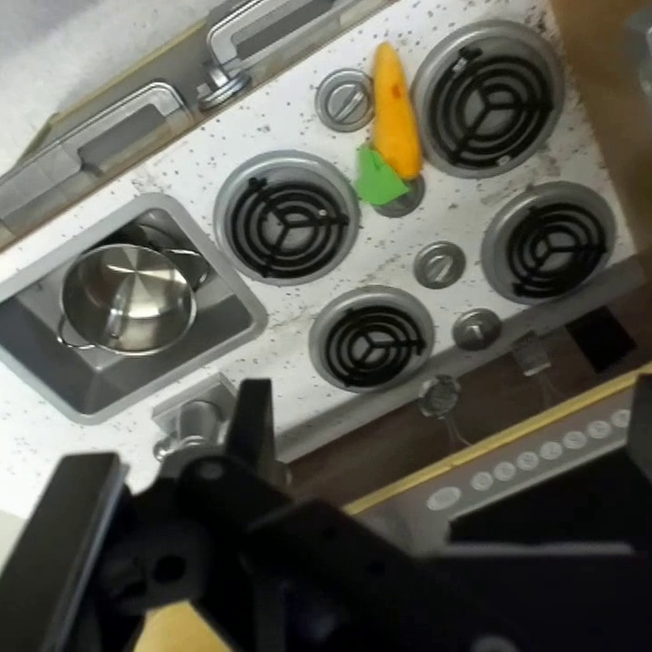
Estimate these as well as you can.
true width of the black-coiled burner at (x=556, y=245) (cm): 9
